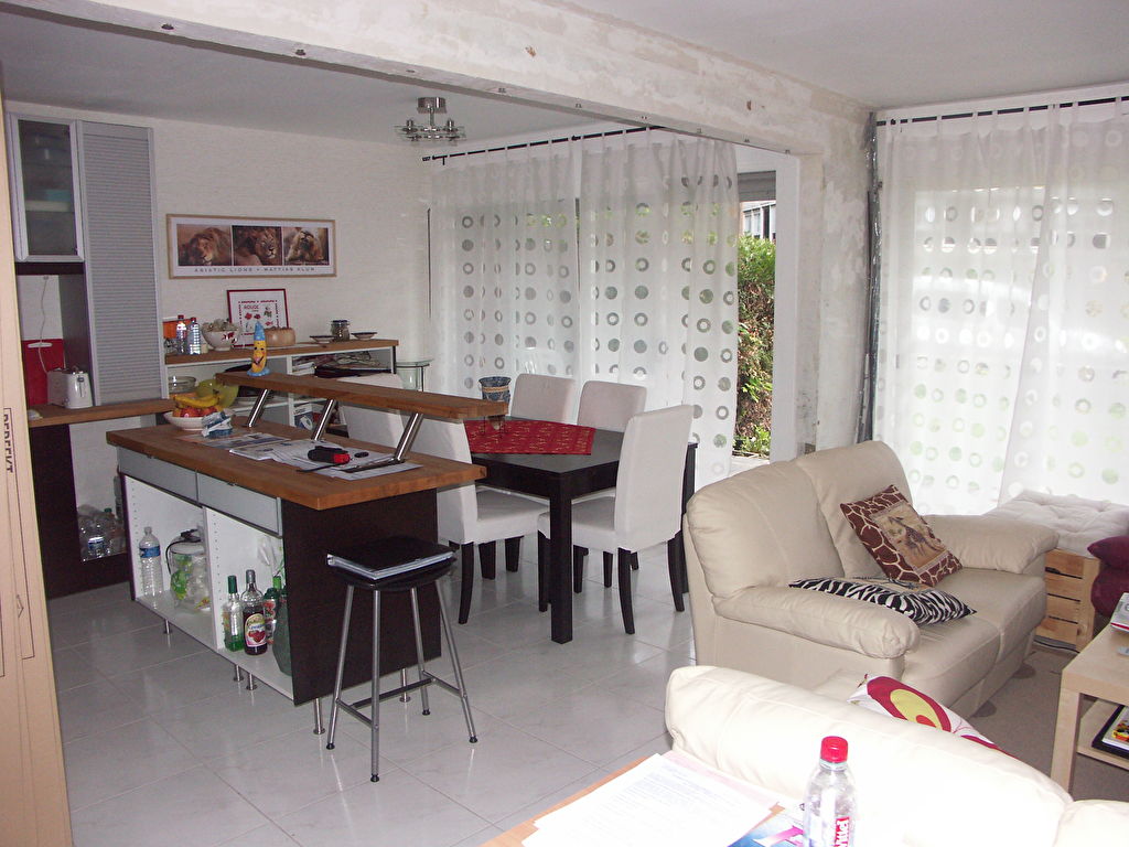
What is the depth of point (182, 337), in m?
5.09
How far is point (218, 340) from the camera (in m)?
5.38
